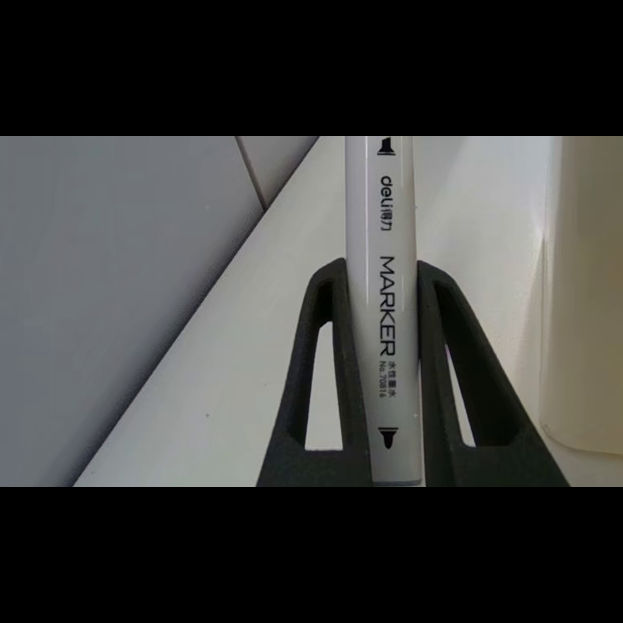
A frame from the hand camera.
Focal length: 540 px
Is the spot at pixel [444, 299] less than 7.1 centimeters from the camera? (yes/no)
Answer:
no
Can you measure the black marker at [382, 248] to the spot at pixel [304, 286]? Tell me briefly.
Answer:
I'd say 12.9 centimeters.
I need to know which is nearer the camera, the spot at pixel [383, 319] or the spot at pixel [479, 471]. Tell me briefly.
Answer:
Pretty sure it's the spot at pixel [479, 471].
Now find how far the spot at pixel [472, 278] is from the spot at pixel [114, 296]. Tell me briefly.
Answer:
roughly 14.2 centimeters
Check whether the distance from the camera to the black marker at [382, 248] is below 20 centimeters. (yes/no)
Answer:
yes
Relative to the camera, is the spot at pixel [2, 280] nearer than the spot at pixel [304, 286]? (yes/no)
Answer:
yes
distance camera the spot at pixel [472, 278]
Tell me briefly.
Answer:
21.8 centimeters, roughly.
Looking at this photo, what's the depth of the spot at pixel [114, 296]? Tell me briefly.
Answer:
21.2 centimeters, roughly.
